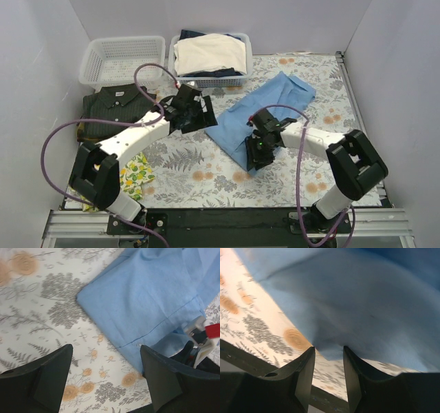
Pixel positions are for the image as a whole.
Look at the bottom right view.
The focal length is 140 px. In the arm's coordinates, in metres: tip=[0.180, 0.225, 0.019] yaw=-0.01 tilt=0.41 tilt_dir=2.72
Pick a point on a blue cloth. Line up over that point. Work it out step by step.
Blue cloth: at (357, 300)
Going straight down, the gripper lands at: (331, 344)
Gap right in the image ≈ 0.022 m
Gap up in the image ≈ 0.059 m
Image right, in the arm's axes = (cos(yaw), sin(yaw)) = (cos(-0.01), sin(-0.01)) = (1.000, -0.010)
Image up, in the arm's axes = (-sin(yaw), cos(yaw)) = (0.010, 1.000)
Move = gap right × image right + gap up × image up = 0.022 × (1.000, -0.010) + 0.059 × (0.010, 1.000) = (0.023, 0.059) m
Goal = tip + move = (0.180, 0.225) + (0.023, 0.059) = (0.203, 0.284) m
Distance to move = √(0.023² + 0.059²) = 0.063 m
Lined up already (within 0.02 m)? 0.063 ≥ 0.02, so no
